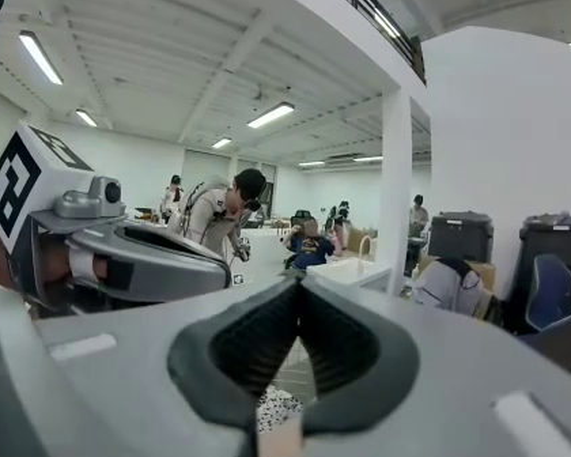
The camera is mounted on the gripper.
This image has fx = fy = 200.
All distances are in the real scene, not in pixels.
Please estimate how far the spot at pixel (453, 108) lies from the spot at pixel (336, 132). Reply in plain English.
Best guess: 7.8 feet.
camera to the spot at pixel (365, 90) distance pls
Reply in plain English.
The camera is 7.1 feet from the spot at pixel (365, 90).
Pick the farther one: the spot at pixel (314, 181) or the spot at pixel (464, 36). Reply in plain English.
The farther one is the spot at pixel (314, 181).
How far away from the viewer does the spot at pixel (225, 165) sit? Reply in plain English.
The camera is 19.3 feet from the spot at pixel (225, 165).
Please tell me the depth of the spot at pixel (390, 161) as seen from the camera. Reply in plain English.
Around 6.0 feet.
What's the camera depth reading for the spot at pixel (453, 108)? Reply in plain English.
Looks like 6.0 feet.
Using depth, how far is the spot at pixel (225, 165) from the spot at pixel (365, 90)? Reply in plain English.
About 15.5 feet apart.
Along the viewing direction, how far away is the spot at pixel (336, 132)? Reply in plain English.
It's roughly 12.7 feet from the lens.
